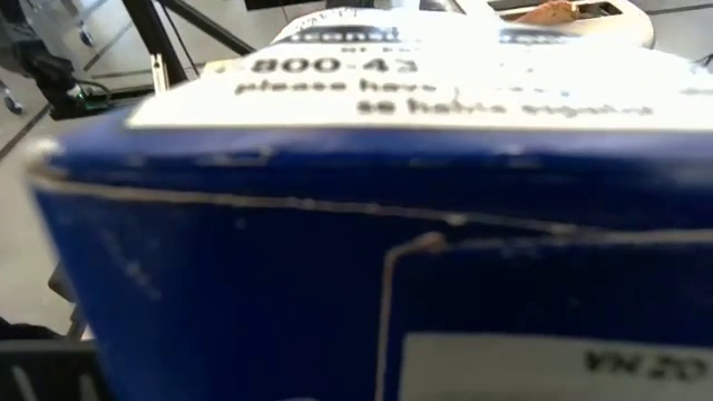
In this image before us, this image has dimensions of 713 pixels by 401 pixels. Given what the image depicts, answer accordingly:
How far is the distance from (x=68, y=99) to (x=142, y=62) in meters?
2.47

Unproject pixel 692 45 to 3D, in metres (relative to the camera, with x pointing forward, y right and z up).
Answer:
(2.466, 2.323, 1.082)

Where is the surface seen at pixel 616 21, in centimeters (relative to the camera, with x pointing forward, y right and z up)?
(42.5, 31.2, 21.5)

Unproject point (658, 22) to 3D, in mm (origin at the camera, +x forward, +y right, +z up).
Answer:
(2759, 2348, 1385)

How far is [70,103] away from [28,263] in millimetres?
1327

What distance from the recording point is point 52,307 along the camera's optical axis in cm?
144.0

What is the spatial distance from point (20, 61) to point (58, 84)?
2.42 inches

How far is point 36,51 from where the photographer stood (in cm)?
65.9

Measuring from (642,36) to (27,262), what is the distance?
2208 millimetres

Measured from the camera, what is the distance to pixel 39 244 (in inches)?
65.96

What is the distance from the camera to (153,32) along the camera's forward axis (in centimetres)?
60.3

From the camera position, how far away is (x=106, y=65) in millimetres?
2817

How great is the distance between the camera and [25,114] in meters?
2.46

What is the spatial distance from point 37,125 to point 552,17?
3022 millimetres

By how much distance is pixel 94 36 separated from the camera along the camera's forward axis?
294.2cm

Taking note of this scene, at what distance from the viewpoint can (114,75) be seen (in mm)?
2688

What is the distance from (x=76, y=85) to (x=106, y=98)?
5.4cm

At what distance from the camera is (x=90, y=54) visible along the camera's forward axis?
9.480 ft
